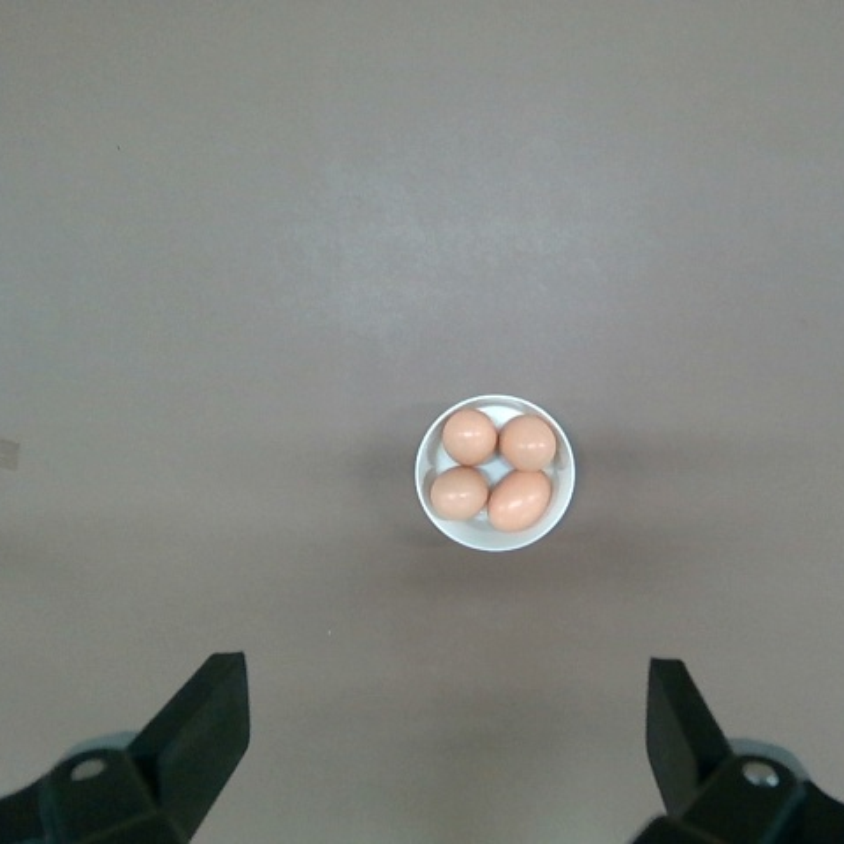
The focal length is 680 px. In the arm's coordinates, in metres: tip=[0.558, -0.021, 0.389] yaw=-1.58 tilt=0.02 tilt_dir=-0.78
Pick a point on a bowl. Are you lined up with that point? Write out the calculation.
Bowl: at (477, 531)
Where the gripper would land: (474, 456)
Offset right in the picture ≈ 0.001 m
Offset up in the picture ≈ -0.061 m
Picture right, in the arm's axes = (cos(yaw), sin(yaw)) = (cos(-1.58), sin(-1.58)) = (-0.009, -1.000)
Picture up, in the arm's axes = (-sin(yaw), cos(yaw)) = (1.000, -0.009)
Move = offset right × picture right + offset up × picture up = 0.001 × (-0.009, -1.000) + (-0.061) × (1.000, -0.009) = (-0.061, 0.000) m
Goal = tip + move = (0.558, -0.021) + (-0.061, 0.000) = (0.497, -0.021) m
Length of the move = √((-0.061)² + 0.000²) = 0.061 m
Lined up (within 0.02 m)? 0.061 ≥ 0.02, so no
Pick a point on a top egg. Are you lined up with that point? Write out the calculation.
Top egg: at (468, 431)
Where the gripper would land: (474, 456)
Offset right in the picture ≈ -0.004 m
Offset up in the picture ≈ 0.019 m
Picture right, in the arm's axes = (cos(yaw), sin(yaw)) = (cos(-1.58), sin(-1.58)) = (-0.009, -1.000)
Picture up, in the arm's axes = (-sin(yaw), cos(yaw)) = (1.000, -0.009)
Move = offset right × picture right + offset up × picture up = -0.004 × (-0.009, -1.000) + 0.019 × (1.000, -0.009) = (0.019, 0.004) m
Goal = tip + move = (0.558, -0.021) + (0.019, 0.004) = (0.577, -0.017) m
Length of the move = √(0.019² + 0.004²) = 0.019 m
Lined up (within 0.02 m)? 0.019 < 0.02, so yes
